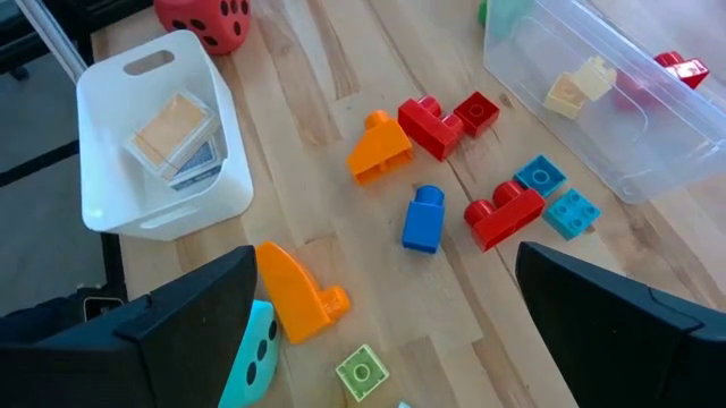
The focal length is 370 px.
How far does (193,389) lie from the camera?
73mm

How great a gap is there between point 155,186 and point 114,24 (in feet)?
0.95

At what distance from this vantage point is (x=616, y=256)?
319 millimetres

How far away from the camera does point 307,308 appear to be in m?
0.32

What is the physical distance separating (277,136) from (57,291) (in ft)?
4.81

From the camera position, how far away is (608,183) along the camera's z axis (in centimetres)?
33.8

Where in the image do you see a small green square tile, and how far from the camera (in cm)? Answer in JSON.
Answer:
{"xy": [362, 371], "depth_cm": 30.7}

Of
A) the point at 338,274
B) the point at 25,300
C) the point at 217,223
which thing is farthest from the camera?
the point at 25,300

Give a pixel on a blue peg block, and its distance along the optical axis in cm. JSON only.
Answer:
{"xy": [422, 219], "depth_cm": 32.8}

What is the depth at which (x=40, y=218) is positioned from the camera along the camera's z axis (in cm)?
149.8

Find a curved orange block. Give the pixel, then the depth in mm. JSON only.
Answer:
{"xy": [297, 291], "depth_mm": 326}

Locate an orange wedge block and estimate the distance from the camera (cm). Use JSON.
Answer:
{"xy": [380, 147], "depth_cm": 35.6}

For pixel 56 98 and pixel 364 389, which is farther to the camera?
pixel 56 98

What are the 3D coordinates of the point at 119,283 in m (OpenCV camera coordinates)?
(-0.257, 0.087, 0.392)

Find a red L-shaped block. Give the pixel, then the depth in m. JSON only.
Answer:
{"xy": [506, 213], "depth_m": 0.316}

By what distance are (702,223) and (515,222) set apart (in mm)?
164

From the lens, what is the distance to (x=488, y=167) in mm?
365

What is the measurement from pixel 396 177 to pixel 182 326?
12.62 inches

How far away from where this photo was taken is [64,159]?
5.193ft

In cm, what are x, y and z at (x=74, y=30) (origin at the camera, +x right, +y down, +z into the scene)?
(-39.8, -24.1, 50.9)

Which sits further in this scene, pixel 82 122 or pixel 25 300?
pixel 25 300

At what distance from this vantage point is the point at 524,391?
29.9cm

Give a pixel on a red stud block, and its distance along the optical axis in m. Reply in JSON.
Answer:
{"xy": [429, 122], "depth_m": 0.356}
